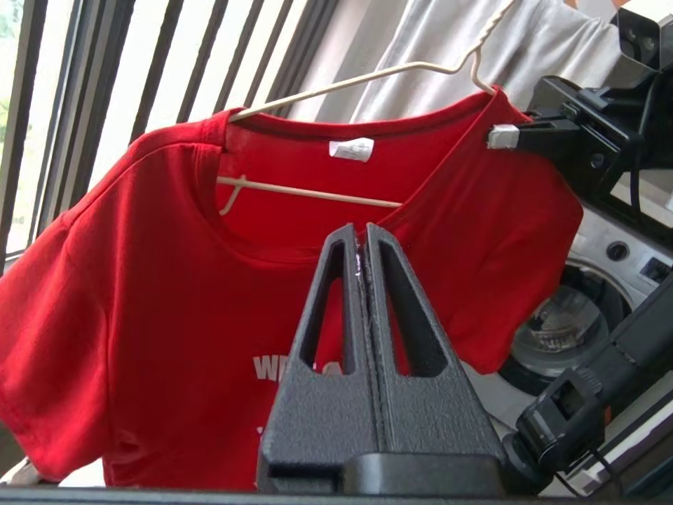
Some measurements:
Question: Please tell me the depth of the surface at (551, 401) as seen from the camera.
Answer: Maybe 659 mm.

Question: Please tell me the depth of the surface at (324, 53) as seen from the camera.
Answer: Maybe 1539 mm.

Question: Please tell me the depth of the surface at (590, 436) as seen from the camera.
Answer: Maybe 631 mm.

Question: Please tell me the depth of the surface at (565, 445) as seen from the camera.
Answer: Maybe 634 mm.

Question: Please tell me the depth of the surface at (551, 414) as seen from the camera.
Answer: Maybe 655 mm.

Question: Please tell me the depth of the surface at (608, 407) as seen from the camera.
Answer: Maybe 620 mm.

